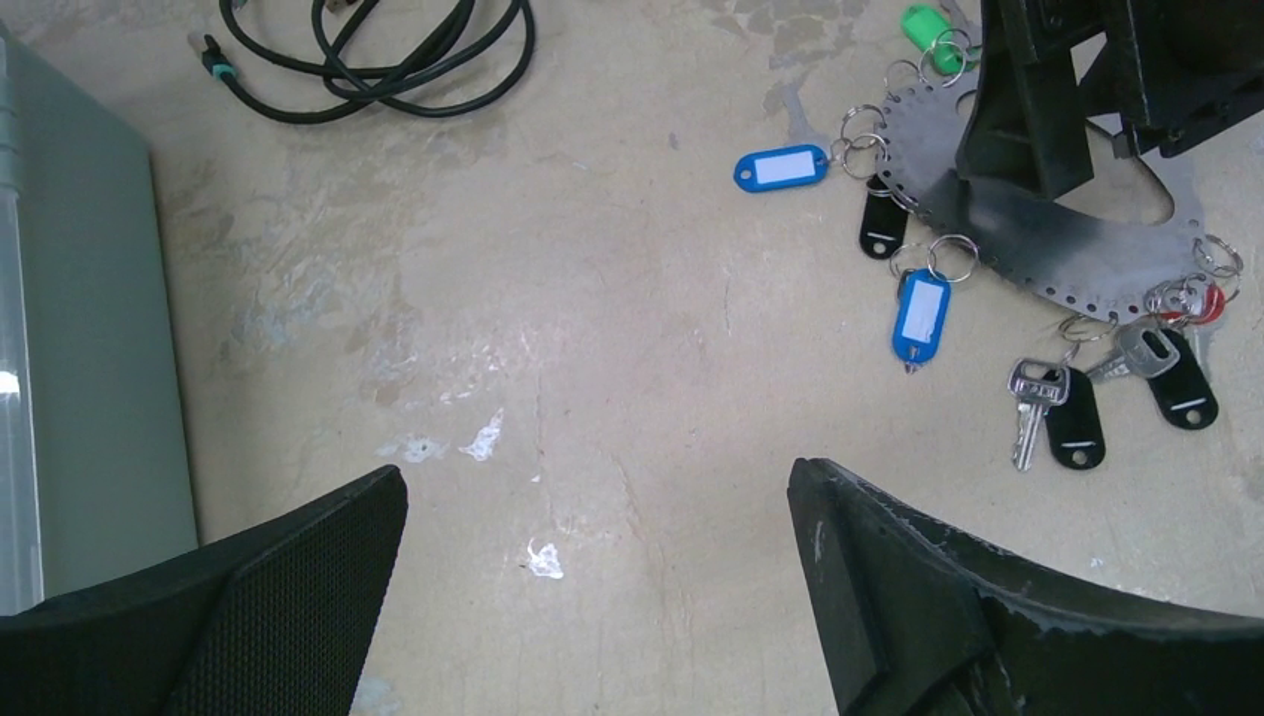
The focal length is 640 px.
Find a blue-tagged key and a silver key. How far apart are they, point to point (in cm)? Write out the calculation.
Blue-tagged key: pixel (787, 167), depth ≈ 33.7 cm
Silver key: pixel (1144, 357), depth ≈ 29.7 cm
Gap across the image ≈ 18.8 cm
Depth gap = 33.7 - 29.7 = 4.0 cm
Total distance = √(gap across the image² + depth gap²) = √(18.8² + 4.0²) = 19.2 cm
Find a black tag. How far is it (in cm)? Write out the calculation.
Pixel: (1072, 421)
Edges: (1045, 425), (1097, 414)
Apparent span = √((1097 - 1045)² + (425 - 414)²) = 53 px
True span ≈ 2.4 cm
Distance from the camera = focal length × true span / apparent span = 640 × 2.4 / 53 = 29.0 cm
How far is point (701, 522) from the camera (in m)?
0.312
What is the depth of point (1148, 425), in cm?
29.3
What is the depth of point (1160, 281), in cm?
30.5
